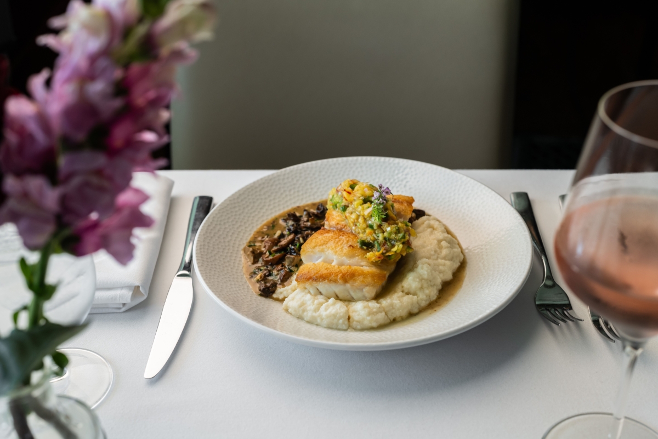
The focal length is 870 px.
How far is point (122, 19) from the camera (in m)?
0.457
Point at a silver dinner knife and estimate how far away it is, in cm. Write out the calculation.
Pixel: (177, 296)
Endpoints: (154, 375), (204, 197)
Apparent span = √((204 − 154)² + (375 − 197)²) = 185 px
Actual span ≈ 15.3 cm
Distance from the camera = focal length × actual span ÷ apparent span = 870 × 15.3 ÷ 185 = 72.0 cm
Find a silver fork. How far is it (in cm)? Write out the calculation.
Pixel: (593, 314)
Endpoints: (559, 197), (613, 342)
Apparent span = √((613 − 559)² + (342 − 197)²) = 155 px
Actual span ≈ 12.2 cm
Distance from the camera = focal length × actual span ÷ apparent span = 870 × 12.2 ÷ 155 = 68.5 cm
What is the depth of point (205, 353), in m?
0.678
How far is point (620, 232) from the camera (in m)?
0.518
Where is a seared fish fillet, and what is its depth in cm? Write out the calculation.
Pixel: (340, 267)
Endpoints: (300, 252), (385, 283)
Apparent span = √((385 − 300)² + (283 − 252)²) = 90 px
Actual span ≈ 7.5 cm
Distance from the camera = focal length × actual span ÷ apparent span = 870 × 7.5 ÷ 90 = 72.5 cm
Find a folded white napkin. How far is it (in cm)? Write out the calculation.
Pixel: (145, 255)
Endpoints: (109, 311), (165, 177)
Apparent span = √((165 − 109)² + (311 − 177)²) = 145 px
Actual span ≈ 12.4 cm
Distance from the camera = focal length × actual span ÷ apparent span = 870 × 12.4 ÷ 145 = 74.4 cm
